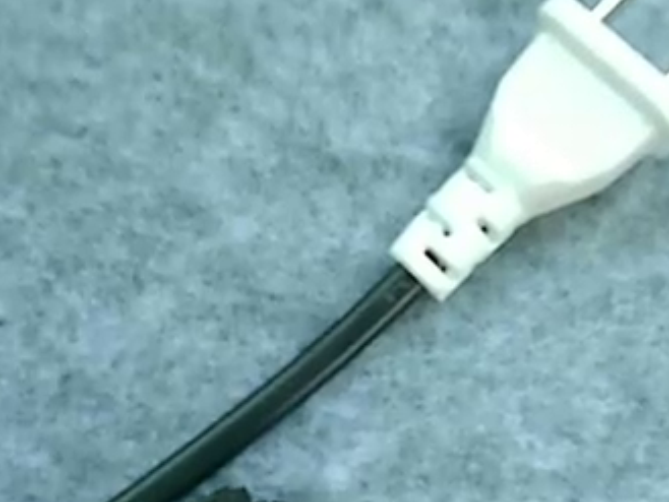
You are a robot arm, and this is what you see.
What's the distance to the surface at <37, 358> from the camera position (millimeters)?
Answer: 126 millimeters
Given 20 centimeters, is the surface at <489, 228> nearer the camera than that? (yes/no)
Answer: yes
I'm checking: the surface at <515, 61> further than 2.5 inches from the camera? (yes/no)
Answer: yes
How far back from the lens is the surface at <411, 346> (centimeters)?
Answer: 12.8 centimeters
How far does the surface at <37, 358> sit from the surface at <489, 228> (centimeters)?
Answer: 6.4 centimeters
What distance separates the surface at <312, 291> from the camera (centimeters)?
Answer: 12.9 centimeters
